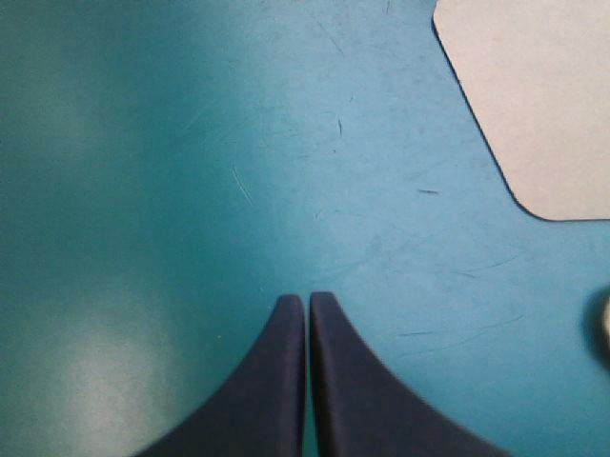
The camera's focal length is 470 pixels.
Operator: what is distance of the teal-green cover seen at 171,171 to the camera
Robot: 21.5 cm
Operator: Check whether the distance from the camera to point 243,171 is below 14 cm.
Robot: No
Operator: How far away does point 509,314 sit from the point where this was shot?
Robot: 20.0 cm
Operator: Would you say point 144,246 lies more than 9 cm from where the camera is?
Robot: Yes
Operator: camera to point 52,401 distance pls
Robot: 19.3 cm
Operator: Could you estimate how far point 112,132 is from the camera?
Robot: 21.9 cm
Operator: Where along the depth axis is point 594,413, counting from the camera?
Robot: 19.1 cm
